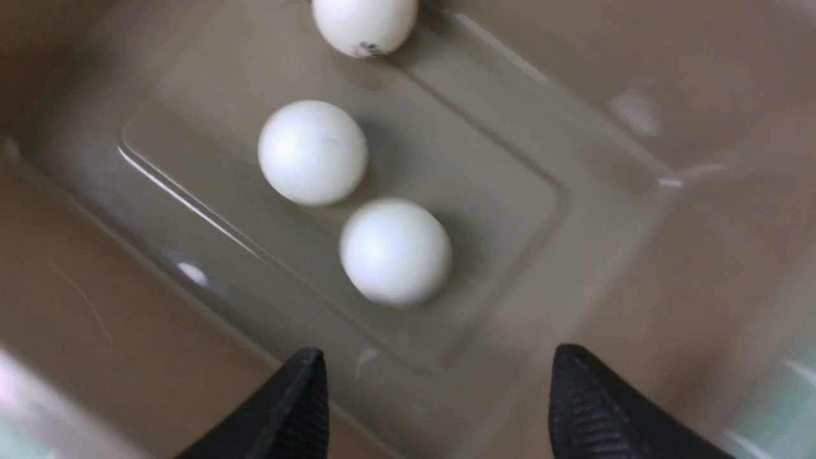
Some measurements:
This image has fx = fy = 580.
### To grasp the ball located at (313, 150), what opening width is needed?
(A) 2.2 cm
(B) 7.1 cm
(C) 12.8 cm
(D) 4.0 cm
D

### For this image, determine the depth of the ball located at (313, 150).
(A) 36.6 cm
(B) 21.1 cm
B

